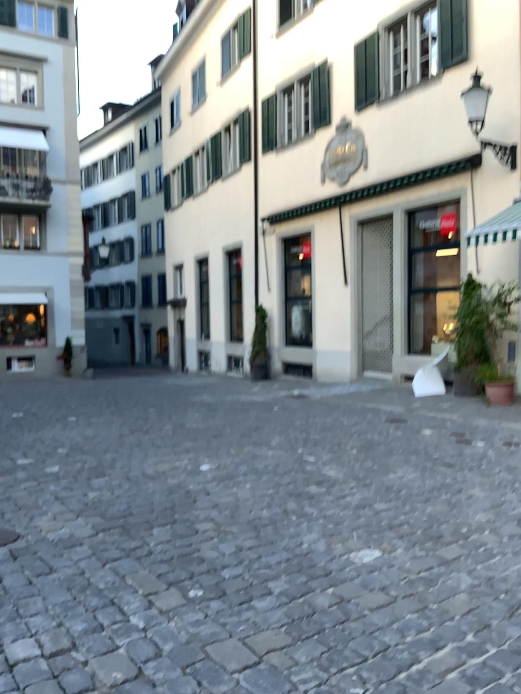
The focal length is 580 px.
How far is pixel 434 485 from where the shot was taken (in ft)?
14.6

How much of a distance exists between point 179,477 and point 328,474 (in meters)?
1.21

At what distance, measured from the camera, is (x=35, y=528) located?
3.57 meters

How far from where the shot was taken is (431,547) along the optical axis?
3301mm

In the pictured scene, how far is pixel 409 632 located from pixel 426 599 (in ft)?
1.02

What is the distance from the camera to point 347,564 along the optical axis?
3.08 metres

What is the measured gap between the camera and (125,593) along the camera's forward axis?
2.73 m

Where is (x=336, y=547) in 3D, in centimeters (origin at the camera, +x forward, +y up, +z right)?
(329, -117, 43)

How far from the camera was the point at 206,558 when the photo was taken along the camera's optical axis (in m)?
3.14

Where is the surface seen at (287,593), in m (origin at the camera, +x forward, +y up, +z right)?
(2.74, -1.20, 0.13)

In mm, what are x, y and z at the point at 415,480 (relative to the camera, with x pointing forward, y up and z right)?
(4602, -1107, 1227)

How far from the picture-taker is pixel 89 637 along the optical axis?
7.73 feet

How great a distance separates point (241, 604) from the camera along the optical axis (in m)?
2.64

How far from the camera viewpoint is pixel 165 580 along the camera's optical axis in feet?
9.44
